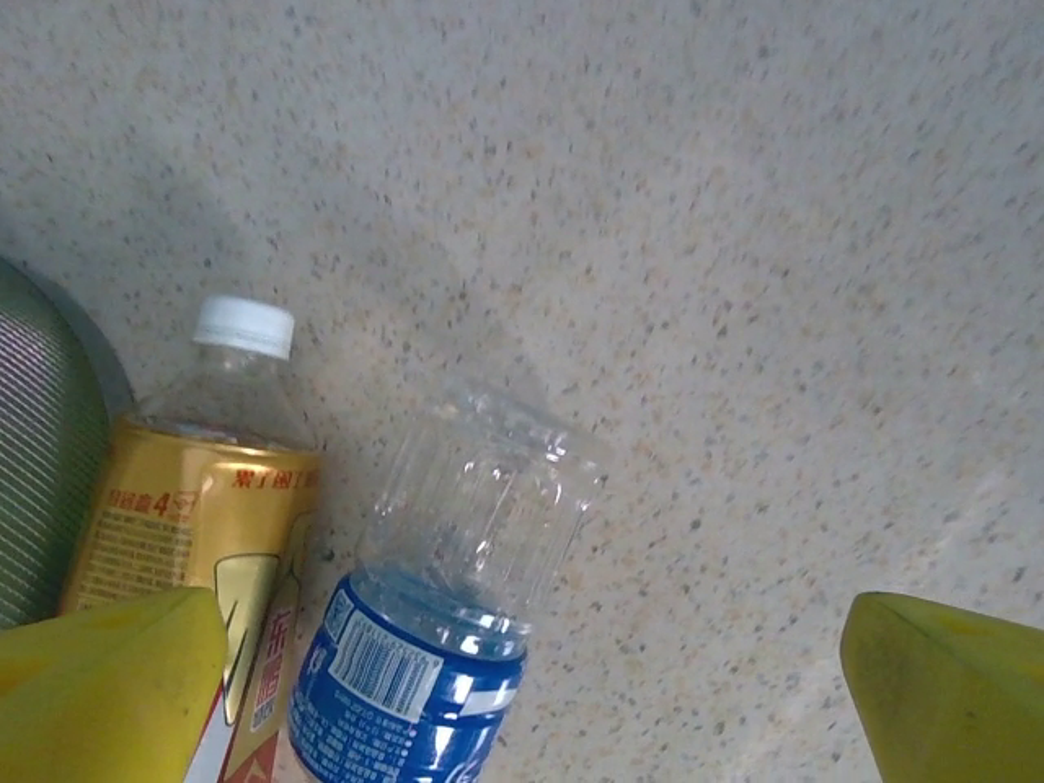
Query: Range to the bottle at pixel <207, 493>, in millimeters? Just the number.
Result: 180
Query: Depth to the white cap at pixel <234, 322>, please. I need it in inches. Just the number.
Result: 7.9
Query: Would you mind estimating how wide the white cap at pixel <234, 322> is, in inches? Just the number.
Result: 0.6
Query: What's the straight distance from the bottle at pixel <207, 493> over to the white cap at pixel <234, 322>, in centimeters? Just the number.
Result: 5.5
